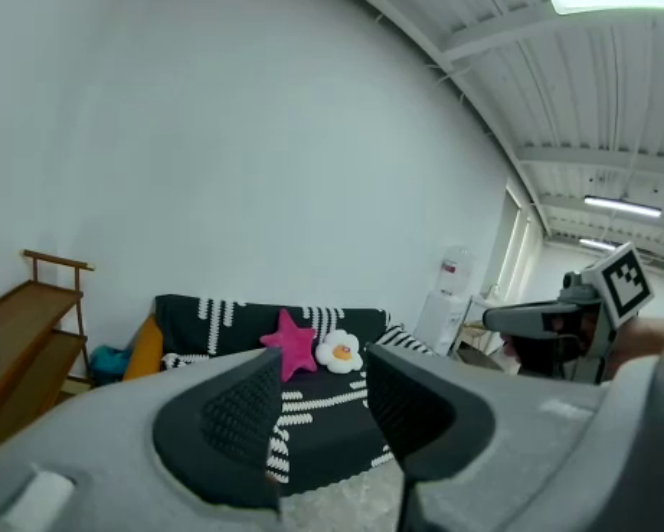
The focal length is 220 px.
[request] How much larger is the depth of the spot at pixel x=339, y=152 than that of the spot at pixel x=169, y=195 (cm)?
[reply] 36.7 cm
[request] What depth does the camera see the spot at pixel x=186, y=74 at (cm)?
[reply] 66.7 cm
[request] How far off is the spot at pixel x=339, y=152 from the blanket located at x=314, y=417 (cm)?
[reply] 139.5 cm
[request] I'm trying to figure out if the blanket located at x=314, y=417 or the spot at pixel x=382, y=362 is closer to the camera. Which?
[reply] the spot at pixel x=382, y=362
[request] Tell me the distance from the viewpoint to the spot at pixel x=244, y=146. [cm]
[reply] 92.8 cm
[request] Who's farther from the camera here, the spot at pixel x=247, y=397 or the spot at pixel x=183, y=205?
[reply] the spot at pixel x=183, y=205
